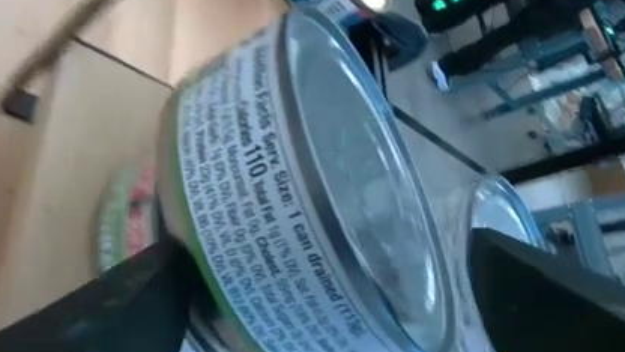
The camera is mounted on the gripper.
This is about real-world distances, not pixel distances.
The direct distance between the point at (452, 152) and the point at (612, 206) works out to 2.7 ft.
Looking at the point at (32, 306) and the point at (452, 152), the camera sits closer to the point at (32, 306).
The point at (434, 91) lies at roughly 9.3 ft from the camera.
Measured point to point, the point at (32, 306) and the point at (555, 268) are 0.4 ft apart.
